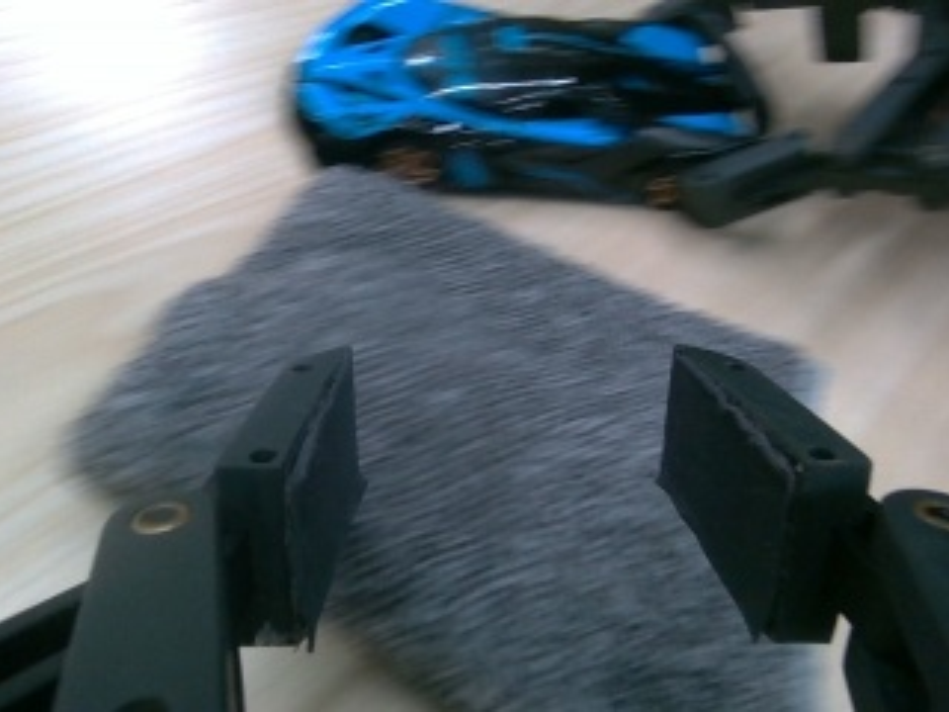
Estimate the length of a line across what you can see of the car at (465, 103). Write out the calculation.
True size ≈ 15.0 cm
Edge pixels: (295, 103), (763, 103)
Apparent size = 763 - 295 = 468 px
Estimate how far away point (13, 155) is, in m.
0.172
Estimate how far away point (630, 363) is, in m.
0.172
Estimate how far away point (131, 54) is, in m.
0.201
